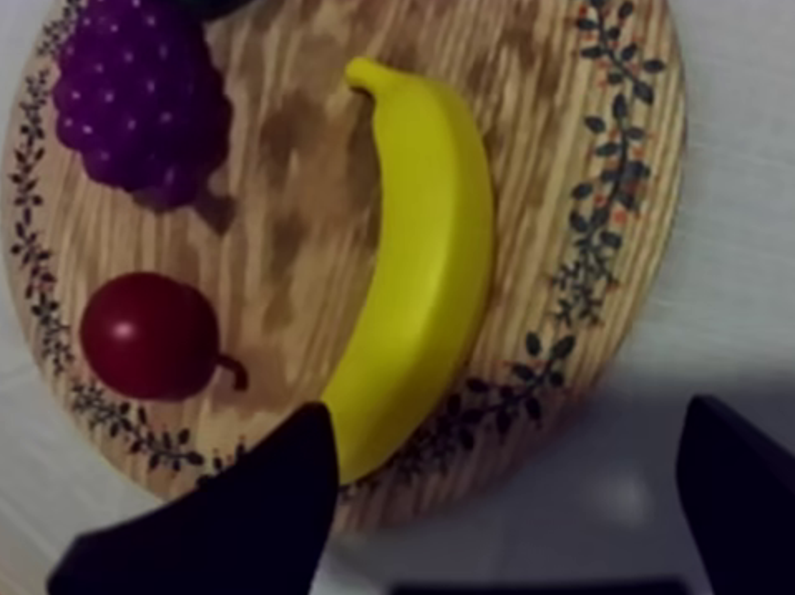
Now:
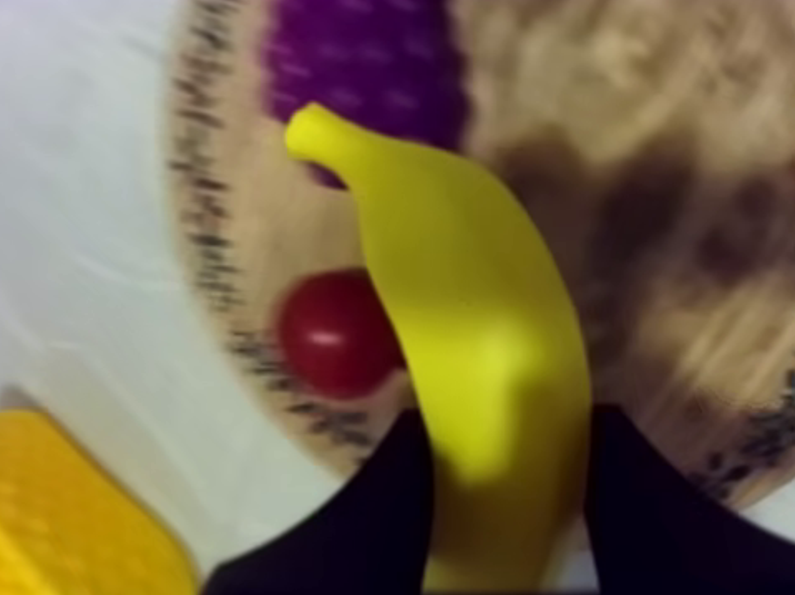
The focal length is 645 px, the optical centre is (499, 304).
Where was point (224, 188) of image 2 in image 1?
[48, 255]
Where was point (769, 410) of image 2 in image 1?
[567, 263]
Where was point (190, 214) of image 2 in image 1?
[30, 289]
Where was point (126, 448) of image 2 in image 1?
[24, 563]
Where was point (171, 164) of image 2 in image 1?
[12, 250]
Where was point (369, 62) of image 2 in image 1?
[116, 66]
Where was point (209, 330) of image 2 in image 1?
[56, 396]
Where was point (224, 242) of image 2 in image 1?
[56, 304]
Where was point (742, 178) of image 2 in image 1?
[462, 67]
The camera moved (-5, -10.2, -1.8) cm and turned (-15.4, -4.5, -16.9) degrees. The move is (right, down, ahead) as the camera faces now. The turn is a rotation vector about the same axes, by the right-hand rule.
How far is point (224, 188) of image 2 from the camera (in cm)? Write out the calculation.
Match in image 1: (48, 255)
Lens distortion: too large to triangulate
Depth by eye ≈ 27.1 cm
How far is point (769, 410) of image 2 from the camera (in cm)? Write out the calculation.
Match in image 1: (567, 263)
Lens distortion: too large to triangulate
Depth by eye ≈ 22.7 cm
